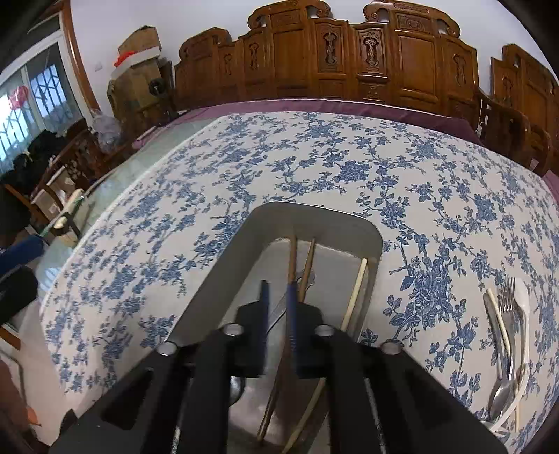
- Looking from the camera, how much further away is the spot at pixel (x=444, y=240) than the spot at pixel (x=130, y=367)? Reply in plain English.
- Around 1.5 in deeper.
- Looking from the camera, how much further away is the spot at pixel (x=362, y=251) than the spot at pixel (x=230, y=343)? Reply in plain English.
- Around 4.9 in deeper.
- Looking from the camera, how much further away is the spot at pixel (x=301, y=67) than the spot at pixel (x=273, y=208)? Reply in plain English.
- Around 28.4 in deeper.
- I want to know how far the spot at pixel (x=333, y=211) is from the camera. Reply in plain English.
- I'd estimate 7.2 in.
